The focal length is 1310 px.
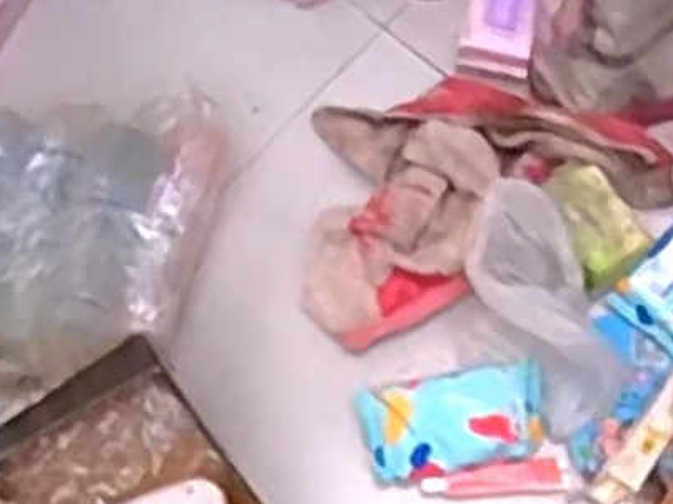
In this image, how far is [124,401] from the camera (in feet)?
3.801

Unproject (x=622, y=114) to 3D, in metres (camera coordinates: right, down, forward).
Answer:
(0.276, -0.133, 1.261)

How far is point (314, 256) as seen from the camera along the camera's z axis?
131.2cm

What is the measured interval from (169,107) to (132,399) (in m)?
0.282

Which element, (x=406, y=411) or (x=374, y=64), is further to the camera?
(x=374, y=64)

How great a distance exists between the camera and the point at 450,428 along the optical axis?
1212mm

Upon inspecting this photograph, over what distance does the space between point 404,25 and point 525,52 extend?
141 millimetres

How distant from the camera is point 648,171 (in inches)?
50.93

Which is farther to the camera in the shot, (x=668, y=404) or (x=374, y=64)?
(x=374, y=64)

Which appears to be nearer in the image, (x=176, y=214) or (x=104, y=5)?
(x=176, y=214)

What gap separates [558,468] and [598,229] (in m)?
0.232

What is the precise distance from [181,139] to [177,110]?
28 millimetres

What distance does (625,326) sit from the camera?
1.277 meters

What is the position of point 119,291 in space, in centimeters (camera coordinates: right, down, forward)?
(-19.4, 3.5, 117.4)

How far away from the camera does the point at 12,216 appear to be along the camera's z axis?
1208 mm

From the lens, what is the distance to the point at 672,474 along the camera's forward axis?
123.3 centimetres

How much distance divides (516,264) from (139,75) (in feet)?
1.336

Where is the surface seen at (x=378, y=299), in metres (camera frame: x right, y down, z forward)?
(0.040, 0.046, 1.255)

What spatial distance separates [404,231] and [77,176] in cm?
31.5

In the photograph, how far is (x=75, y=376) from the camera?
1208mm

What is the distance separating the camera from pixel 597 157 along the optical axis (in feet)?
4.137
